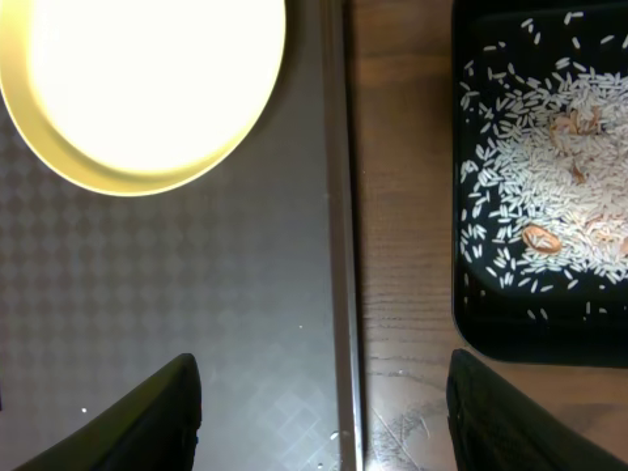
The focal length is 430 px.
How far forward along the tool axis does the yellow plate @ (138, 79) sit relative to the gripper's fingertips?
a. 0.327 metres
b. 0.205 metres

b

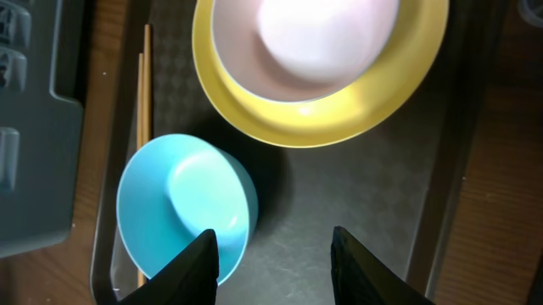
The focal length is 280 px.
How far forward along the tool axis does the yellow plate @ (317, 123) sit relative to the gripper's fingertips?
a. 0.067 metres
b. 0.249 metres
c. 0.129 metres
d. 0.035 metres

c

